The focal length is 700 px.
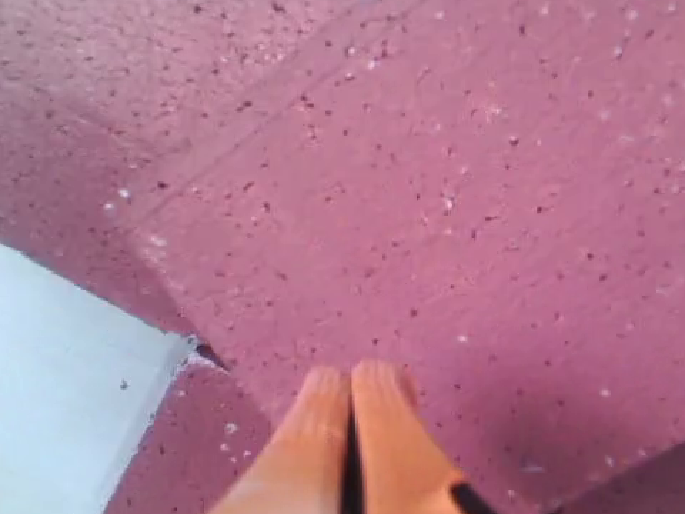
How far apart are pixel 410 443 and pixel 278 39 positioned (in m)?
0.14

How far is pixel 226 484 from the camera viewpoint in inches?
9.30

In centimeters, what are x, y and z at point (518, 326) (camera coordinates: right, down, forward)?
(3.9, 1.5, 15.4)

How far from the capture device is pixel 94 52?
0.21m

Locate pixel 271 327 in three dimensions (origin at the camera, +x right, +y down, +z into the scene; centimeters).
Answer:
(-1.6, 1.6, 16.5)

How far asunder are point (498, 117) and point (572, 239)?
0.098 feet

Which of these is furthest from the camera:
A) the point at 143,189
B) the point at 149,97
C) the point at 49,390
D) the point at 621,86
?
the point at 49,390

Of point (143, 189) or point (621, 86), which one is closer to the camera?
point (621, 86)

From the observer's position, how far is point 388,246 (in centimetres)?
15.5

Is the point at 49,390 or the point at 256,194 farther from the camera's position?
the point at 49,390

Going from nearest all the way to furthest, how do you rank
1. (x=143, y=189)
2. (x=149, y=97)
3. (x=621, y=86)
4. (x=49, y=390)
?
1. (x=621, y=86)
2. (x=143, y=189)
3. (x=149, y=97)
4. (x=49, y=390)

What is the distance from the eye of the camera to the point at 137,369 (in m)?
0.28

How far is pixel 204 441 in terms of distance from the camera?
233 mm

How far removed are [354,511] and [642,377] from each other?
3.14 inches

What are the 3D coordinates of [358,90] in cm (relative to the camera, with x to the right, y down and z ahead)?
(0.3, -3.5, 14.7)

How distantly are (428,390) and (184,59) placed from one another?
0.12 metres

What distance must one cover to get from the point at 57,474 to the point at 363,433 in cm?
25.1

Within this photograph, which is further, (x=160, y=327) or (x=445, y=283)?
(x=160, y=327)

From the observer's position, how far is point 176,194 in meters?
0.16

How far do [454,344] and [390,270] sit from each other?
22 mm

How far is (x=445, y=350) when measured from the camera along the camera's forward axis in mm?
158

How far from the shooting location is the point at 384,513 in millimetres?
75

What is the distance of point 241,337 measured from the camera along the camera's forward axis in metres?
0.17
